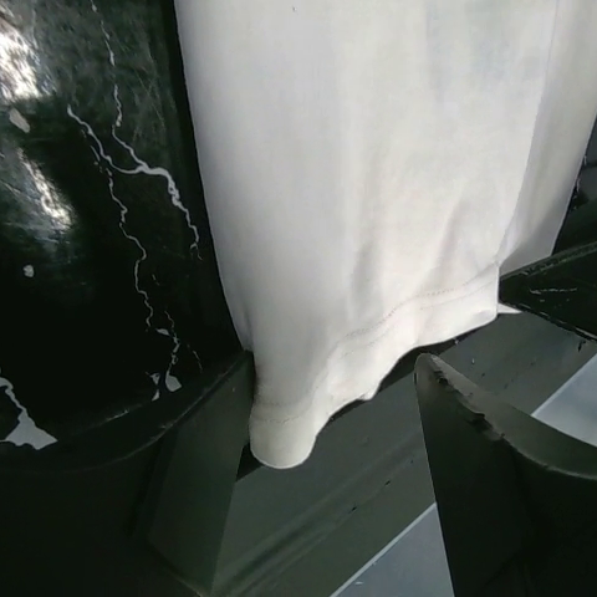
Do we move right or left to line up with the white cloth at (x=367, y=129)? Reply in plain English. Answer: Going by the photo, right.
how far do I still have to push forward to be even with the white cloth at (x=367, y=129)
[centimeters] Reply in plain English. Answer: Roughly 4.2 centimetres ahead of the tips.
